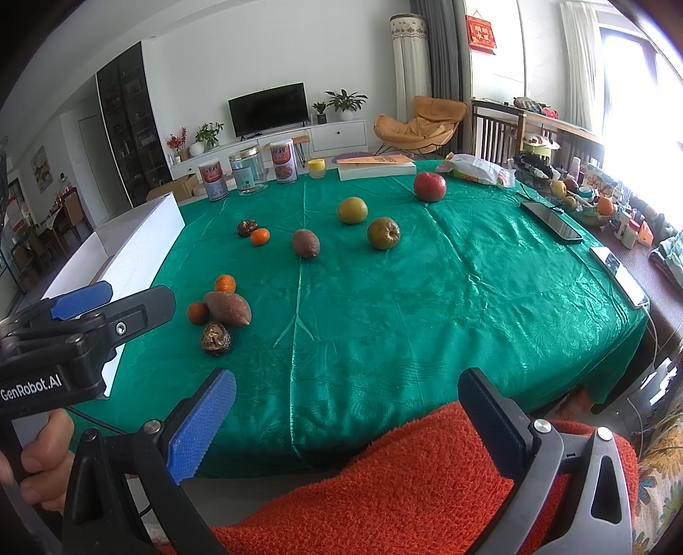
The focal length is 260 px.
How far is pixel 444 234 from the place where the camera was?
16.38 inches

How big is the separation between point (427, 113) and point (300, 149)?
1.421m

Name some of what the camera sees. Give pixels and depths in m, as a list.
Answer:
- orange-red towel (384, 491): 0.132 m

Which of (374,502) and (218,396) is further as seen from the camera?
(374,502)

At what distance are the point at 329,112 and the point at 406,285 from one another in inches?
117.40

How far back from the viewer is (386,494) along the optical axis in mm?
129

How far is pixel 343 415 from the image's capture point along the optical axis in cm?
22.0

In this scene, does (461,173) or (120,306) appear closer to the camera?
(120,306)

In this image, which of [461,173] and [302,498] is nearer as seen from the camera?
[302,498]

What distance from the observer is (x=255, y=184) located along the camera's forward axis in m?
0.652

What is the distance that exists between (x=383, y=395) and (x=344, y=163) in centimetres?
61.6

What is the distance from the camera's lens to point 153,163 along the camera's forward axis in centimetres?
235.9

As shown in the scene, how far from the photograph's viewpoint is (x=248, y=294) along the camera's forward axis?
0.353m

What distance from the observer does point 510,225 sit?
42.3 centimetres

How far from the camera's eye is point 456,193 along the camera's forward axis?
1.770ft

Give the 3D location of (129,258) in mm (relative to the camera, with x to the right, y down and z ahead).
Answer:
(-378, -62, 342)

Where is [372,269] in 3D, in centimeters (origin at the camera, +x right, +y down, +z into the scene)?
(3.7, -3.4, 36.3)

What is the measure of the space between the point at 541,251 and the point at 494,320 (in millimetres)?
213
